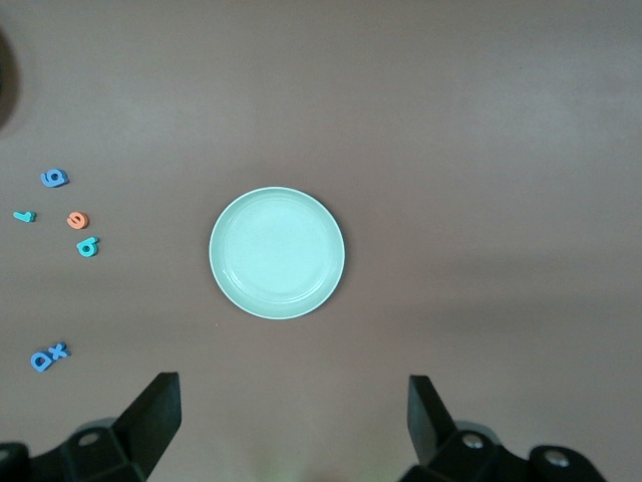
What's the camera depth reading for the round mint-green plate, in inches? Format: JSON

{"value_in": 23.1}

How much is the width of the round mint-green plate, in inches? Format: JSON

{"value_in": 7.8}

